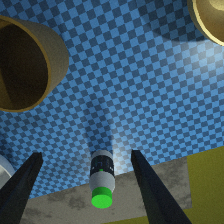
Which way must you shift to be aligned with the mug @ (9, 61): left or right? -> Should be left.
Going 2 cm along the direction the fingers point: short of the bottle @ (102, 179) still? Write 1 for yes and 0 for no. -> 1
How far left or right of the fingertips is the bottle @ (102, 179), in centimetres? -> Roughly 1.8 cm to the right.
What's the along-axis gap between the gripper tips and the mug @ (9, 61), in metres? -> Still 0.114 m.
